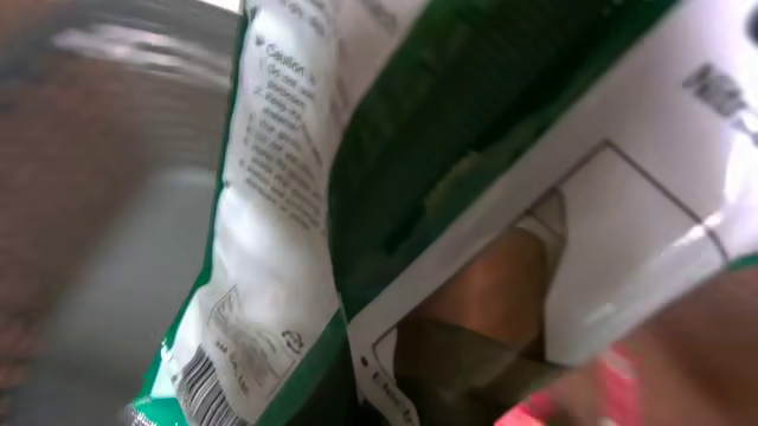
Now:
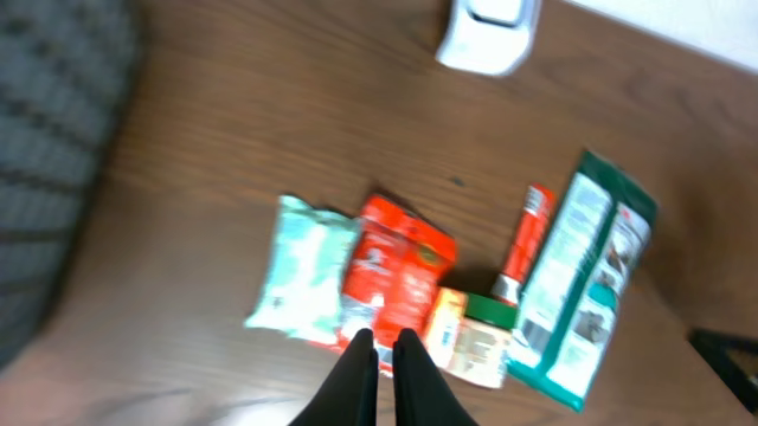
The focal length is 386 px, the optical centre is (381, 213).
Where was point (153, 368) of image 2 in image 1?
out of view
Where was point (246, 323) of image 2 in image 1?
out of view
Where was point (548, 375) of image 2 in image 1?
out of view
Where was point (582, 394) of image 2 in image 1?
out of view
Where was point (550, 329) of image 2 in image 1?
out of view
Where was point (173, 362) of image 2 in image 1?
out of view
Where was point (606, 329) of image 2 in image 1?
out of view
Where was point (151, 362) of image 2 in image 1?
out of view
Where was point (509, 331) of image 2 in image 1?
out of view
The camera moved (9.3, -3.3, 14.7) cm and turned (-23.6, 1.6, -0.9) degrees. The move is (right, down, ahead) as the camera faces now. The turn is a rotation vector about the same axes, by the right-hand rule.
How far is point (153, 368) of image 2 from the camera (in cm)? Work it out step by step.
Same point in image 1: out of view, so can't triangulate
Depth by eye ≈ 35.5 cm
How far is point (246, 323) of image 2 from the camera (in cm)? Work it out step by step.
Same point in image 1: out of view, so can't triangulate
Depth by eye ≈ 37.8 cm
